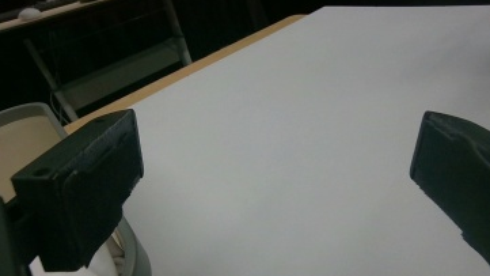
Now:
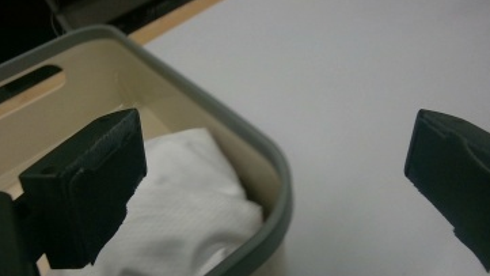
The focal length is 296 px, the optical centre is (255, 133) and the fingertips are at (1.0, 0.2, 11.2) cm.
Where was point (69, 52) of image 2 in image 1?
[1, 130]
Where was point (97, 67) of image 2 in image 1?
[31, 144]
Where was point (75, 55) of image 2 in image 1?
[7, 132]
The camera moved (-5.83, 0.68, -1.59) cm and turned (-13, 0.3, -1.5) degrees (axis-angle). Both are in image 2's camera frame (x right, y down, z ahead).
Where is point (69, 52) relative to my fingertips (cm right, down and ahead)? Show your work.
Match in image 1: (1, 130)
Lens distortion: small
With the camera's turn undone = (1, 130) rotated by (13, -0.3, 1.5) degrees = (-9, 54)
Disparity in x = -9 − 69 = -78 px
Pixels from centre = -9 − 255 = -264 px
Depth = (focal length × move right − pixels from centre × move ahead) ÷ disparity = (296 × (-5.83) − (-264) × (-1.59)) ÷ (-78) = (-1725.68 − 419.76) ÷ (-78) = -2145.44 ÷ (-78) = 27.5 cm
Right of the camera ≈ -17.4 cm
Down from the camera ≈ -7.6 cm
From the fingertips = (right, down, depth) − fingertips = (-17.4, -7.6, 27.5) − (1.0, 0.2, 11.2) = (-18.4, -7.8, 16.3) cm
Between the fingers? no
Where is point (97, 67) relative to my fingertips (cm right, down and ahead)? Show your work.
Match in image 1: (31, 144)
Lens distortion: small
With the camera's turn undone = (31, 144) rotated by (13, -0.3, 1.5) degrees = (25, 70)
Disparity in x = 25 − 97 = -72 px
Pixels from centre = 25 − 255 = -230 px
Depth = (focal length × move right − pixels from centre × move ahead) ÷ disparity = (296 × (-5.83) − (-230) × (-1.59)) ÷ (-72) = (-1725.68 − 365.7) ÷ (-72) = -2091.38 ÷ (-72) = 29.0 cm
Right of the camera ≈ -15.7 cm
Down from the camera ≈ -6.6 cm
From the fingertips = (right, down, depth) − fingertips = (-15.7, -6.6, 29.0) − (1.0, 0.2, 11.2) = (-16.7, -6.8, 17.8) cm
Between the fingers? no
